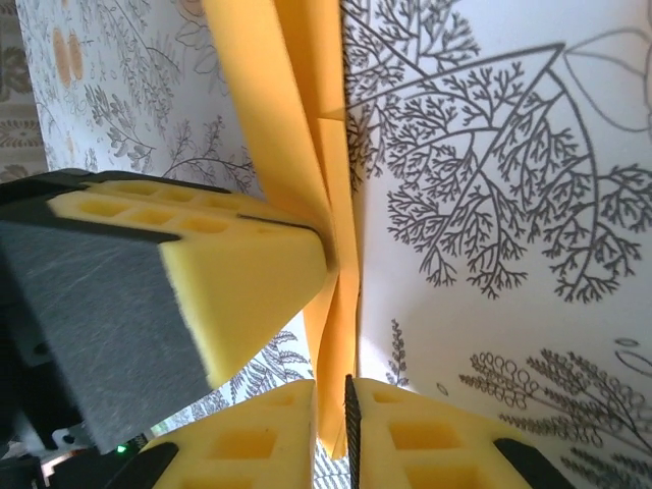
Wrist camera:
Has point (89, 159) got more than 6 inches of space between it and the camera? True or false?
True.
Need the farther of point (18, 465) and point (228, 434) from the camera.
Point (18, 465).
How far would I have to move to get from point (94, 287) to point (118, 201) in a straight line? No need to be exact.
1 inch.
